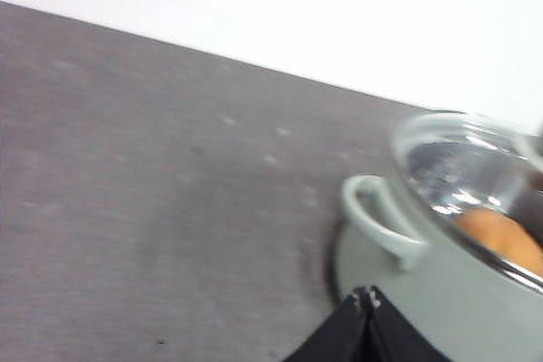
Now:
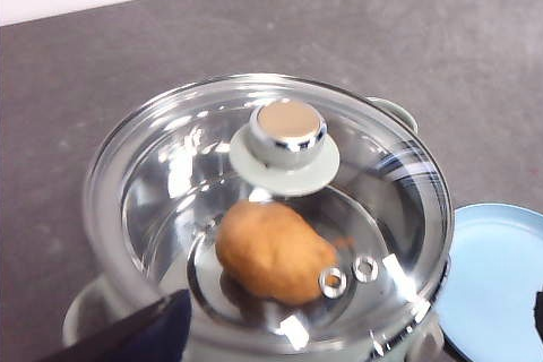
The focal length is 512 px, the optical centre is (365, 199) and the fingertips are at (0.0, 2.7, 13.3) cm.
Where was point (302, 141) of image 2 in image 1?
out of view
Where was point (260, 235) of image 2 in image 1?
[497, 228]
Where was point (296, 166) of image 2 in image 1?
out of view
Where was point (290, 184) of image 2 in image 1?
out of view
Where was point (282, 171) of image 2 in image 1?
out of view
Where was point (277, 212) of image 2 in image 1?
[514, 224]
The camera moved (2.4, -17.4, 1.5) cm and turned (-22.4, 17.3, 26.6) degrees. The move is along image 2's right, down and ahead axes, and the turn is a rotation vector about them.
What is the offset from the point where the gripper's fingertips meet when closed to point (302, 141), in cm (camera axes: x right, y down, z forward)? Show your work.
Same point in image 1: out of view, so can't triangulate
Estimated depth ≈ 30.8 cm
Right of the camera = (x − centre x) × depth / focal length = (302 − 365) × 30.8 / 512 = -3.8 cm
Down from the camera = (y − centre y) × depth / focal length = (141 − 199) × 30.8 / 512 = -3.5 cm
From the fingertips = (right, down, depth) − fingertips = (-3.8, -3.5, 30.8) − (0.0, 2.7, 13.3) = (-3.8, -6.2, 17.5) cm
Between the fingers? no
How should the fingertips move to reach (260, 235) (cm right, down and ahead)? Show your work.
Same point in image 1: (497, 228)
Lens distortion: small
Without the rotation = (497, 228) rotated by (22.4, -17.3, -26.6) degrees = (298, -1)
Disparity in y = -1 − 235 = -236 px
Pixels from centre = -1 − 199 = -200 px
Depth = (focal length × move down − pixels from centre × move ahead) / disparity = (512 × (-17.4) − (-200) × 1.5) / (-236) = (-8908.8 − (-300)) / (-236) = -8608.8 / (-236) = 36.5 cm
Right of the camera = (x − centre x) × depth / focal length = (260 − 365) × 36.5 / 512 = -7.5 cm
Down from the camera = (y − centre y) × depth / focal length = (235 − 199) × 36.5 / 512 = 2.6 cm
From the fingertips = (right, down, depth) − fingertips = (-7.5, 2.6, 36.5) − (0.0, 2.7, 13.3) = (-7.5, -0.1, 23.2) cm
Between the fingers? no
